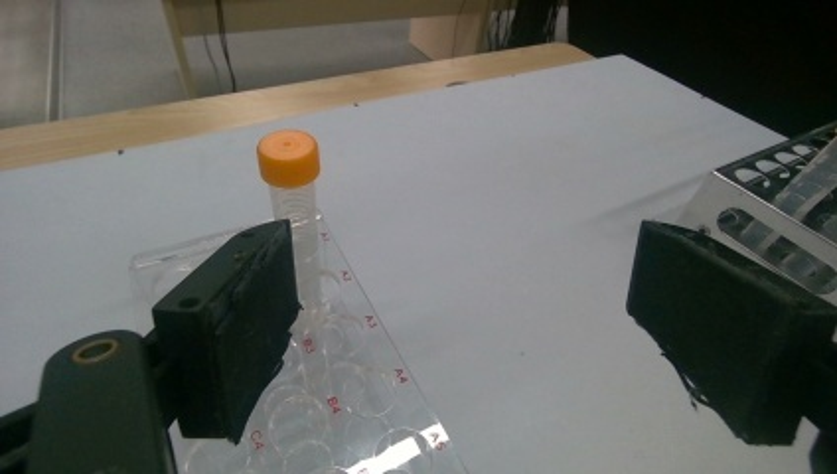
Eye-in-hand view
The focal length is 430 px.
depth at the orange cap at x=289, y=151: 145 millimeters
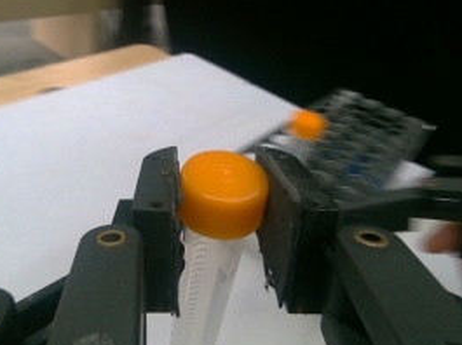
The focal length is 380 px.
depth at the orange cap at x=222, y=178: 95 millimeters
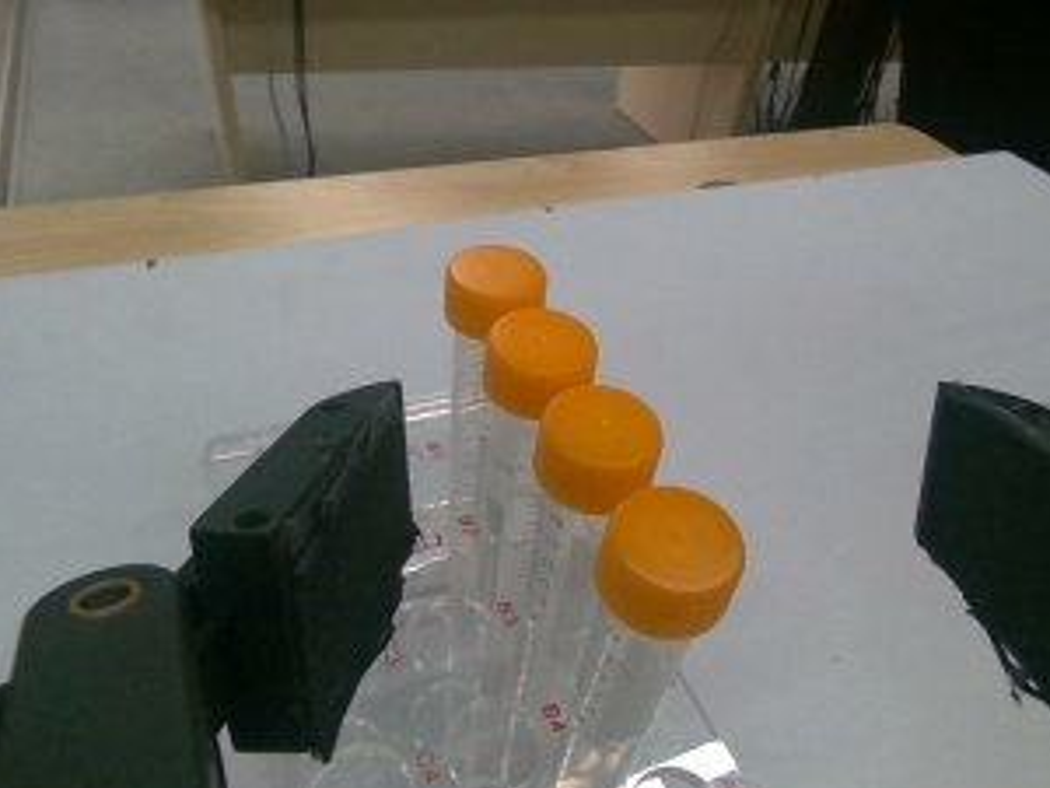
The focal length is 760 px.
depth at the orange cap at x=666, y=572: 106 millimeters
